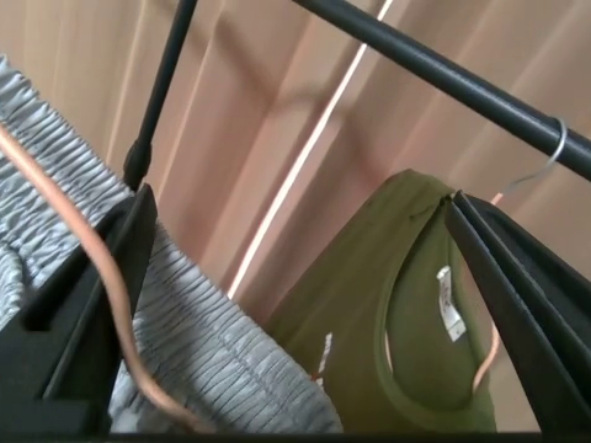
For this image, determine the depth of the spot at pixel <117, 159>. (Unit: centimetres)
69.8 centimetres
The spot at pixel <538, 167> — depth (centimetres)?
37.1 centimetres
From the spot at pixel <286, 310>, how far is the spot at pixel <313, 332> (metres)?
0.086 metres
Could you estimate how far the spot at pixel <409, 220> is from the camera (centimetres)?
37.3 centimetres
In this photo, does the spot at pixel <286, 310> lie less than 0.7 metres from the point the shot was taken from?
yes
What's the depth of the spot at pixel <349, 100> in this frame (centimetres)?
44.2 centimetres
